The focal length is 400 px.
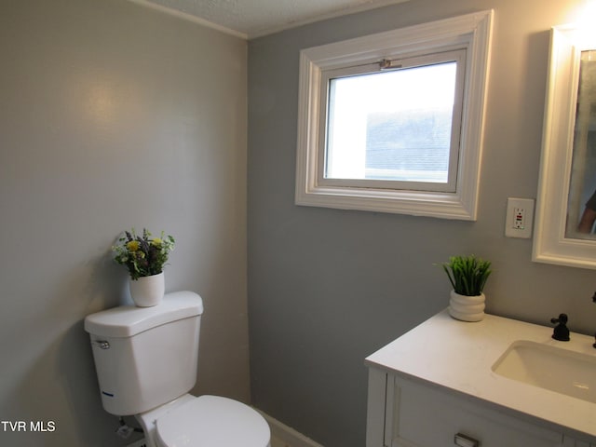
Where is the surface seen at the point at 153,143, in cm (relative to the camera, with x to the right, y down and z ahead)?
(-62, -34, 171)

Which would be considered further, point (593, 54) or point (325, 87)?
point (325, 87)

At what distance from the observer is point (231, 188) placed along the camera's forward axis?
205 cm

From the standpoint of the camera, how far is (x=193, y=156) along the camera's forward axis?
1861 millimetres

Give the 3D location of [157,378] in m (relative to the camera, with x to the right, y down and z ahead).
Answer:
(-0.55, 0.61, 1.57)

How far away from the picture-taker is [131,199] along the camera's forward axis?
166 cm

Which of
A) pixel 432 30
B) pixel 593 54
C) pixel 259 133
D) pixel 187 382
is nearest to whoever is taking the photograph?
pixel 593 54

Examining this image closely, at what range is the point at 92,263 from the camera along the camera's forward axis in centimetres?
157

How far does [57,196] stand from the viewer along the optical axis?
1449mm

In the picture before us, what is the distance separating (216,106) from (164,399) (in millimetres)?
1318

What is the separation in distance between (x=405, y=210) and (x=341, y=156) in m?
0.46

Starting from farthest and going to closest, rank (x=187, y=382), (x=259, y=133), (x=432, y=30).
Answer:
(x=259, y=133)
(x=187, y=382)
(x=432, y=30)

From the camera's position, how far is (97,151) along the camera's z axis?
5.04 feet

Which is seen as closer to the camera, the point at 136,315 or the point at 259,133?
the point at 136,315

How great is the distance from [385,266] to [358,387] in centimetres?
56

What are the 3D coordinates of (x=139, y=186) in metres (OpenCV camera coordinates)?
(-0.66, -0.15, 1.68)

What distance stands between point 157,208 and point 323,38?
1035 mm

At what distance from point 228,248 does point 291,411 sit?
0.89 meters

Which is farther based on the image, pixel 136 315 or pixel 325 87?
pixel 325 87

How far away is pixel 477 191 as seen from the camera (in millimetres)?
1363

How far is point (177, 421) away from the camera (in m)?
1.43

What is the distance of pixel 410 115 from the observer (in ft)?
5.28

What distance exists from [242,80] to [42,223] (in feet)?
3.73
